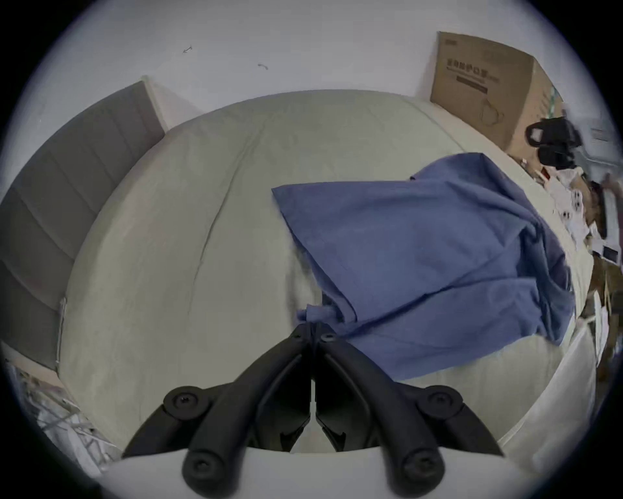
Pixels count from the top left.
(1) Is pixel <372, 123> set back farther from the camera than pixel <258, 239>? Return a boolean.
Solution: True
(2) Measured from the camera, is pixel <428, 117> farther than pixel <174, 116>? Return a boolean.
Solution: False
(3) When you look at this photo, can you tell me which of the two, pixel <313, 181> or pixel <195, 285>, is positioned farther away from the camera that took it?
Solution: Pixel <313, 181>
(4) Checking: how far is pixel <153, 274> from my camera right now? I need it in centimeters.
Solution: 17.3cm
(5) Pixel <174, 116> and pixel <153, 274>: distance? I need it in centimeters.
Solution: 102.1cm
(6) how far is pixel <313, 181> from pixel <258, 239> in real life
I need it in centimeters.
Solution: 11.3cm
